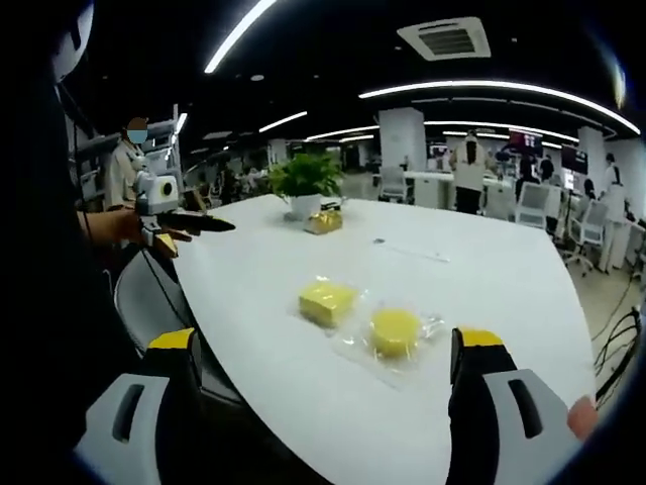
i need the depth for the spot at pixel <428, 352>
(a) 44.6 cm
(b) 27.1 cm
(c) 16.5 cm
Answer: (b) 27.1 cm
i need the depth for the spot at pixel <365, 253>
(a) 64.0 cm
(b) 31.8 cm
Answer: (a) 64.0 cm
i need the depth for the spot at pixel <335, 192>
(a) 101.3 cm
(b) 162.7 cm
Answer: (a) 101.3 cm
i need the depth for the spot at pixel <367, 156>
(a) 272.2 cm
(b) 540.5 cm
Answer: (b) 540.5 cm
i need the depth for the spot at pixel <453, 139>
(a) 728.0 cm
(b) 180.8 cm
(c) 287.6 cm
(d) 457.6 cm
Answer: (d) 457.6 cm
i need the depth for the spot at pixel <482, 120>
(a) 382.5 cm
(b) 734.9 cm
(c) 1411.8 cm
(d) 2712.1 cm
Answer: (a) 382.5 cm
